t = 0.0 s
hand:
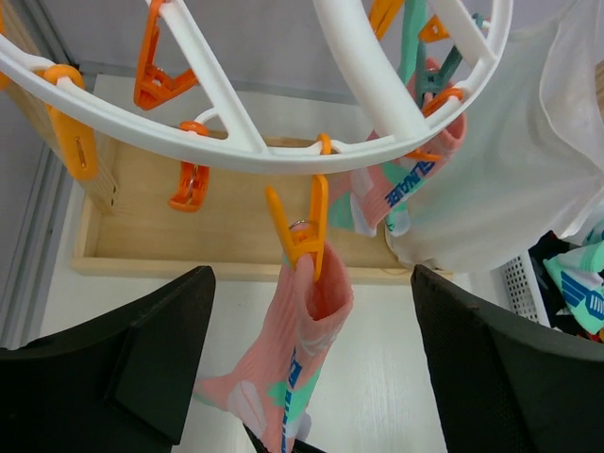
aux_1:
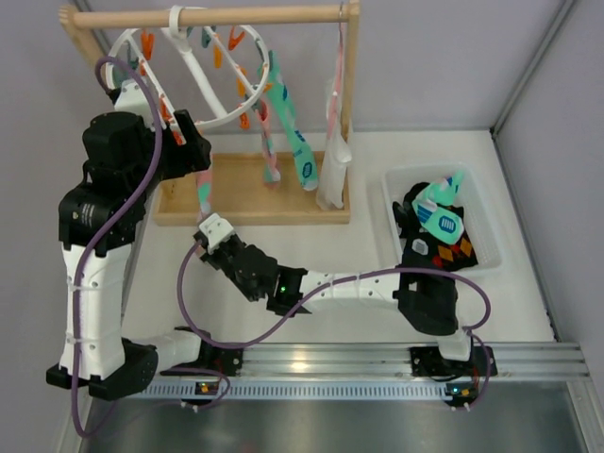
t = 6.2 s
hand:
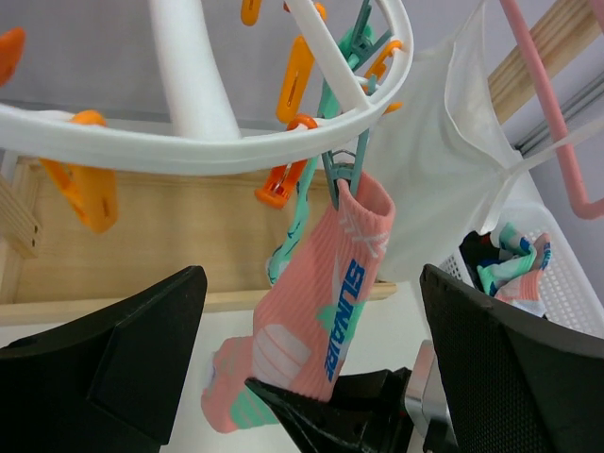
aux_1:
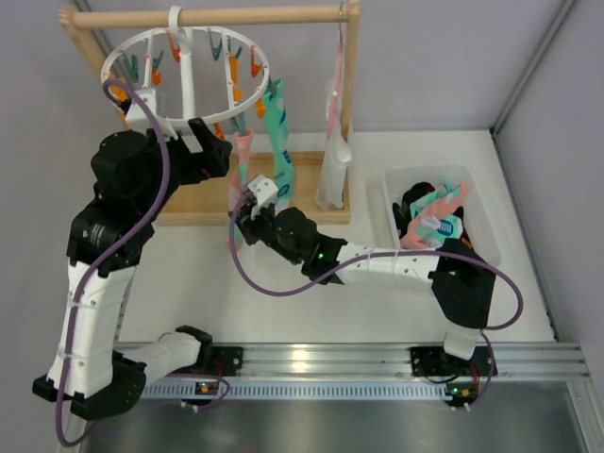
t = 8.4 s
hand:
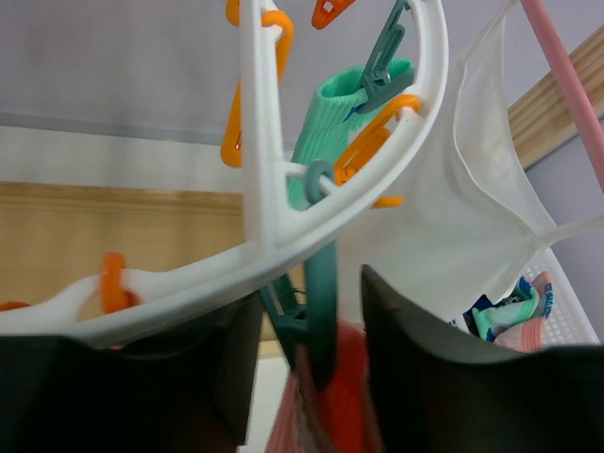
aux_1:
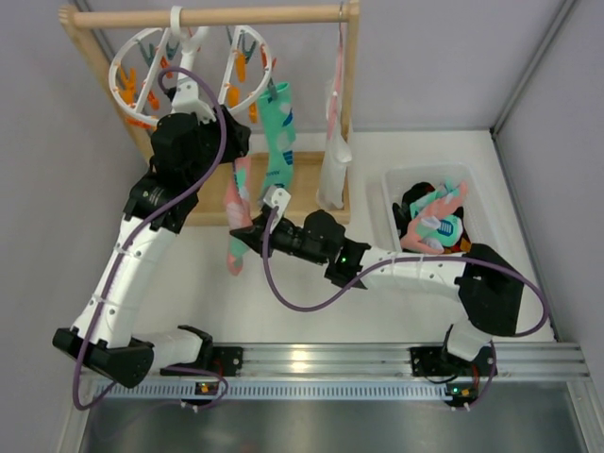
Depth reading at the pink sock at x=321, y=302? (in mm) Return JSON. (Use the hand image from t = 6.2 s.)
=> {"answer_mm": 240}
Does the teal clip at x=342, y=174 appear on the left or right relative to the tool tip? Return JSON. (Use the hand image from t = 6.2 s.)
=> {"answer": "right"}
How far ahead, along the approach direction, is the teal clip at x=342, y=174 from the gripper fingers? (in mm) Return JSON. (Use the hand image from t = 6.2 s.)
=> {"answer_mm": 72}
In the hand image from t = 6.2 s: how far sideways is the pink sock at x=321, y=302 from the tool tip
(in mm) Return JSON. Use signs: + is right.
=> {"right_mm": 8}
